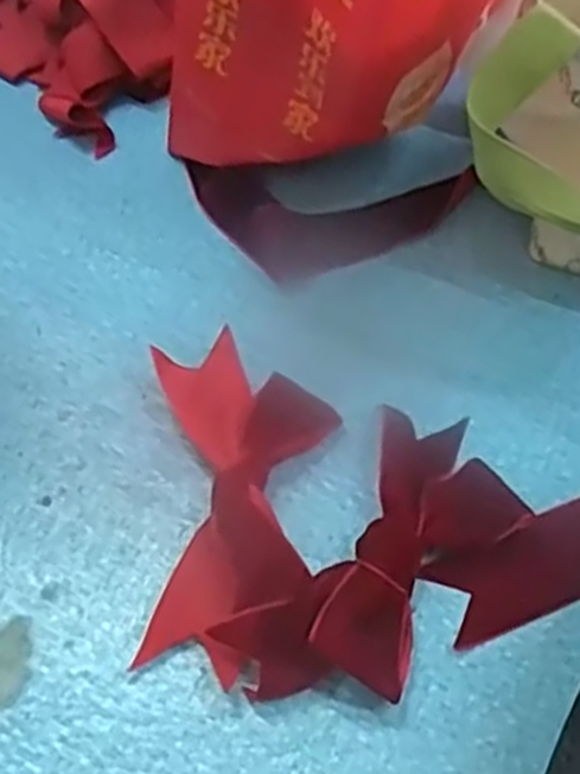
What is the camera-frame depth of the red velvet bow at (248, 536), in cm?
40.1
